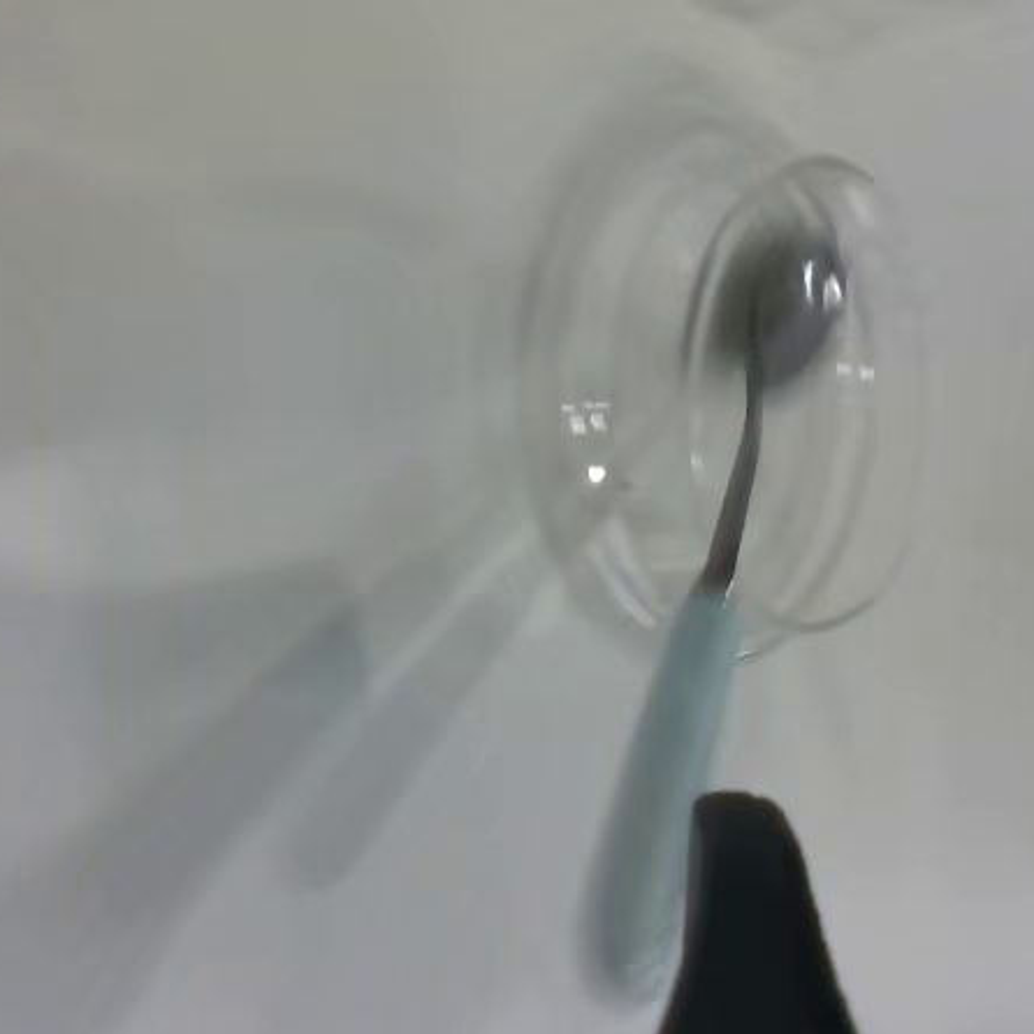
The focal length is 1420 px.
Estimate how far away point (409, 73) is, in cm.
18.6
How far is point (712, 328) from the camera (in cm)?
23.9
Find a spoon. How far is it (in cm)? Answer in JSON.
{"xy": [798, 284], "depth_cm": 25.6}
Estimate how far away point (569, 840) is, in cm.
22.8
